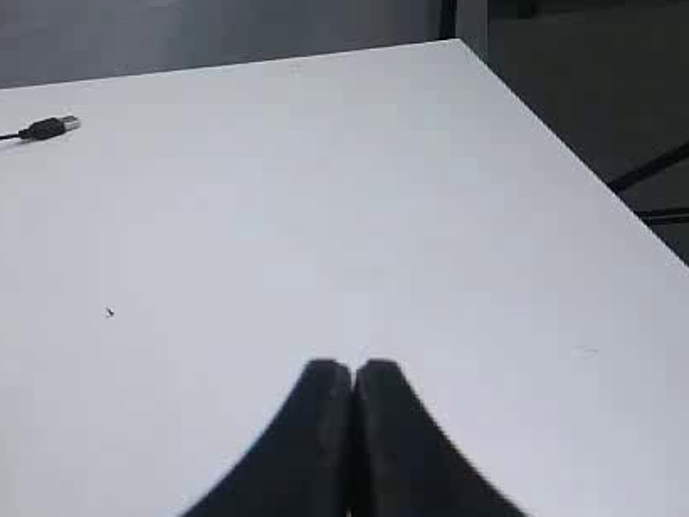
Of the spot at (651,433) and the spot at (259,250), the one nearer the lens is the spot at (651,433).
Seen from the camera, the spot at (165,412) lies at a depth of 0.326m.
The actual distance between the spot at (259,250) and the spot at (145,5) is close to 0.582m.
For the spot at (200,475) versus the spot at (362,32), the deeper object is the spot at (362,32).
